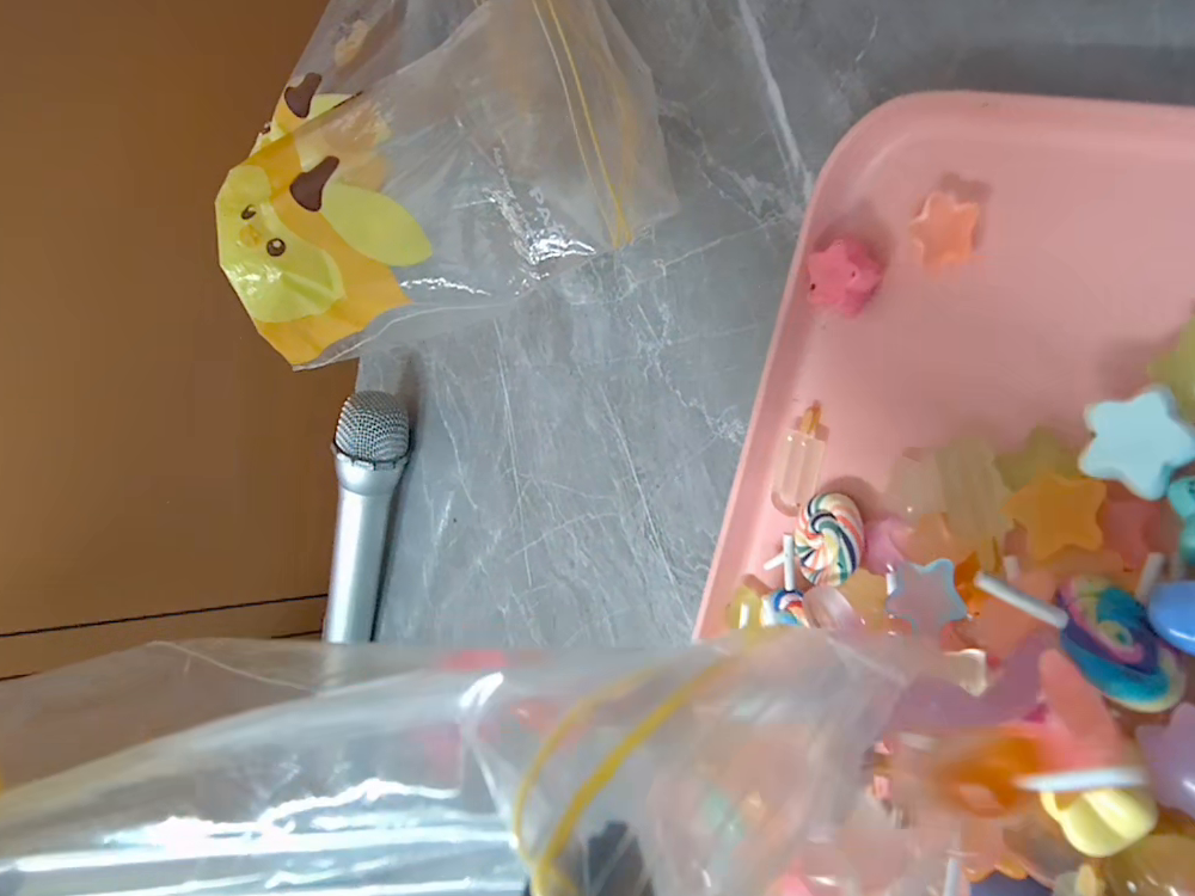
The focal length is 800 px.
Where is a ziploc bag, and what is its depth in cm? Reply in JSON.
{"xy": [396, 210], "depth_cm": 32.1}
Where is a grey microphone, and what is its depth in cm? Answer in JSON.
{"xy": [372, 424], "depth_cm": 49.4}
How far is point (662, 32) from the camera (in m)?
0.335
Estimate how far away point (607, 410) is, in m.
0.361
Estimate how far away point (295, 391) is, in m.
0.639
